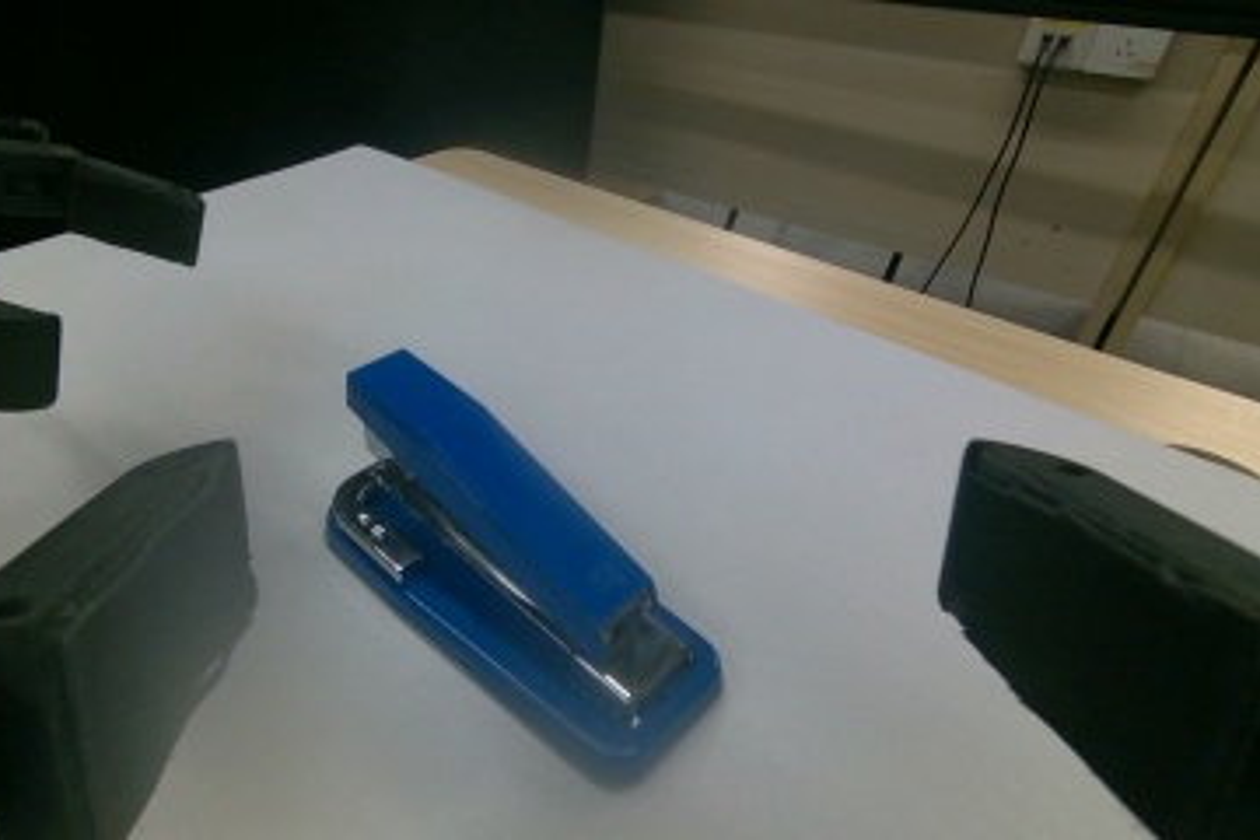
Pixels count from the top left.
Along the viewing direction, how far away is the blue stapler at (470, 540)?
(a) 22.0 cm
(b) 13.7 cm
a
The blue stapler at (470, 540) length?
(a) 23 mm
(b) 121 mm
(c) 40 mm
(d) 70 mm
b
